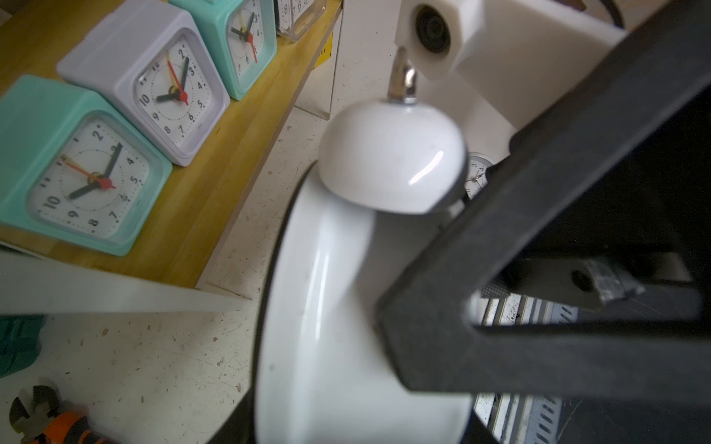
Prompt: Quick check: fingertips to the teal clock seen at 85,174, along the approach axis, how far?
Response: 0.051 meters.

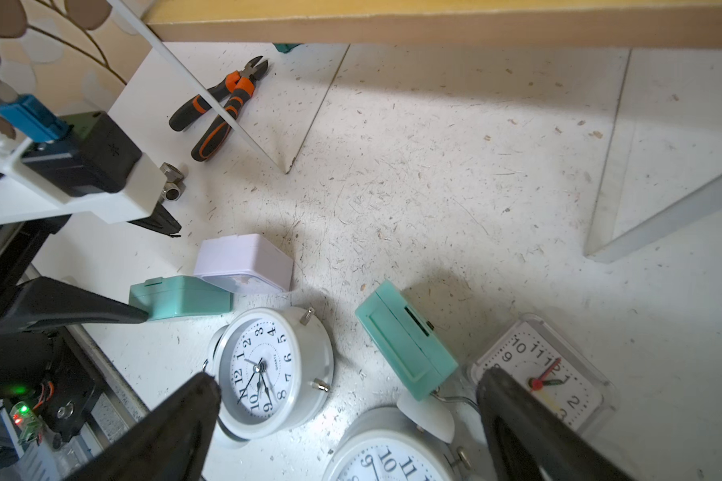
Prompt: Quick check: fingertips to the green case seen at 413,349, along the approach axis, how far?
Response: 0.053 meters.

